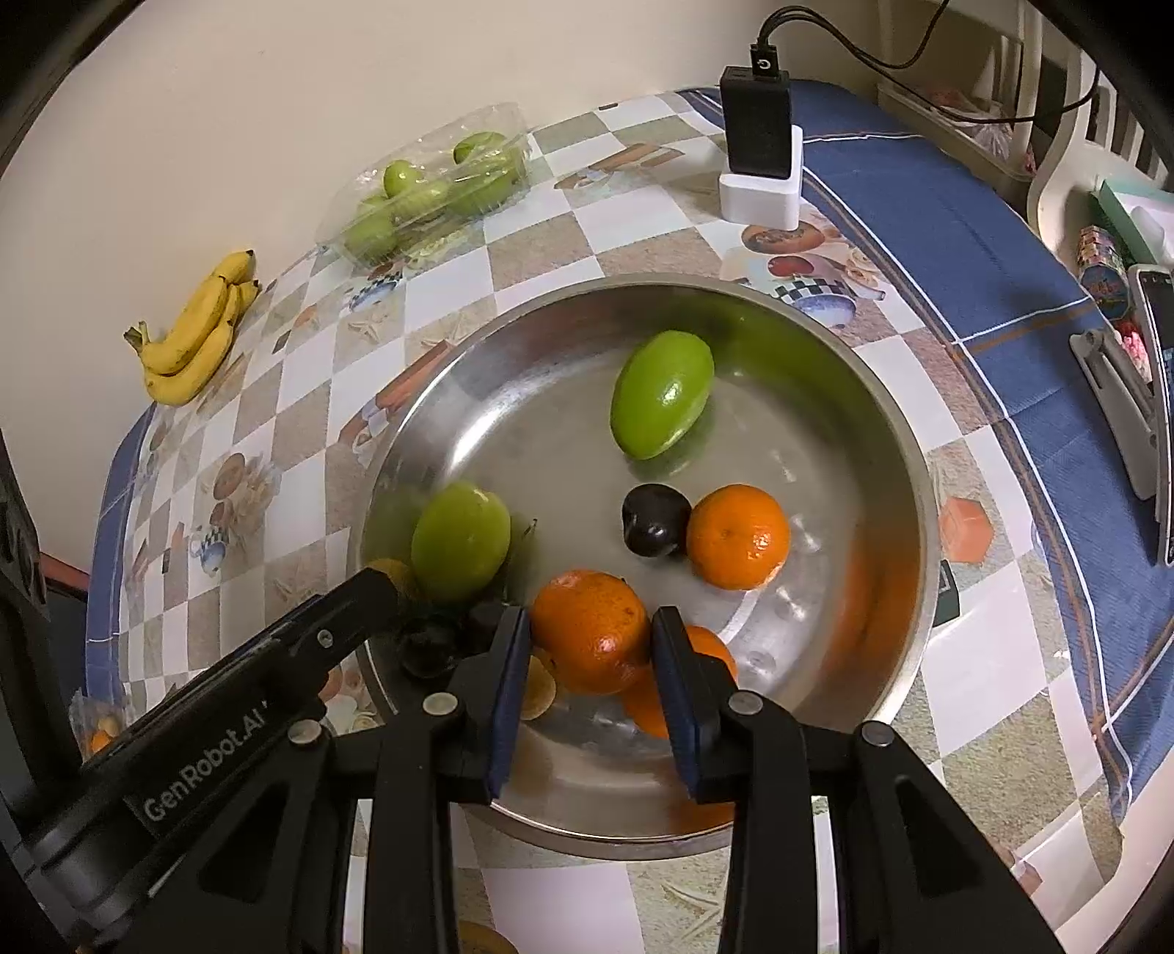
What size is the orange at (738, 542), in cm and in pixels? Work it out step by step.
Real size ≈ 3.5 cm
Edge pixels: (738, 484), (738, 589)
Apparent size = 589 - 484 = 105 px
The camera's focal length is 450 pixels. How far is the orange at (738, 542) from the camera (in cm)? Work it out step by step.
Distance = focal length * real size / apparent size = 450 * 3.5 / 105 = 15.0 cm
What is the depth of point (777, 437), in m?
0.176
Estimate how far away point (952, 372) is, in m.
0.159
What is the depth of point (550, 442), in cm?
20.6
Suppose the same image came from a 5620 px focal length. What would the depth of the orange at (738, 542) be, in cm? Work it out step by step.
Distance = focal length * real size / apparent size = 5620 * 3.5 / 105 = 187.3 cm
